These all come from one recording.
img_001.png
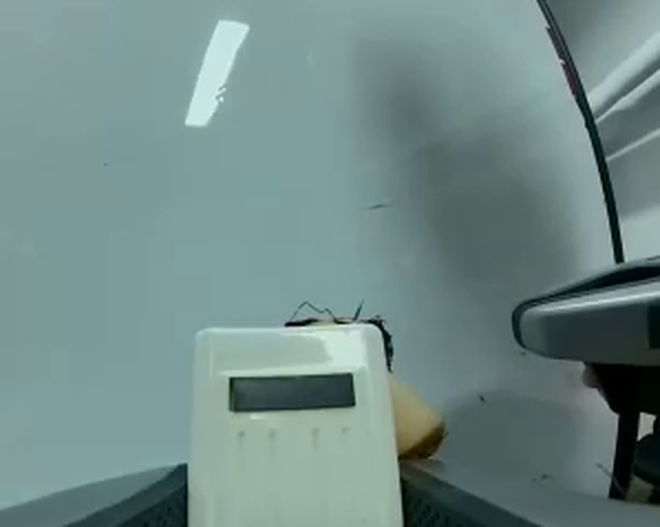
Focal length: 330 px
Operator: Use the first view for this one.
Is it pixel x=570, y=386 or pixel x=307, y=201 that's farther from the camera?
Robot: Pixel x=570, y=386
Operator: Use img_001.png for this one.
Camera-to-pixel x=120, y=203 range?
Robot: 24 cm
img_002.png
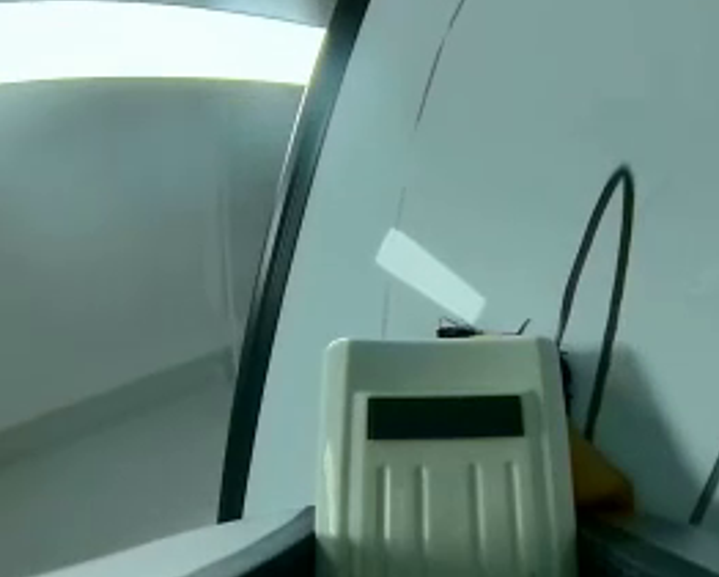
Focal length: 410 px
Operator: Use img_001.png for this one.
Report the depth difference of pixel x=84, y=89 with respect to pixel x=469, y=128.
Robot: -9 cm
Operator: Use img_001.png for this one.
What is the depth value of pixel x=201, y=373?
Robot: 8 cm
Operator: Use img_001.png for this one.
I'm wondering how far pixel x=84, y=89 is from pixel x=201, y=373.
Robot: 32 cm
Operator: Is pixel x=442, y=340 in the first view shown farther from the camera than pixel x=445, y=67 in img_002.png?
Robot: Yep
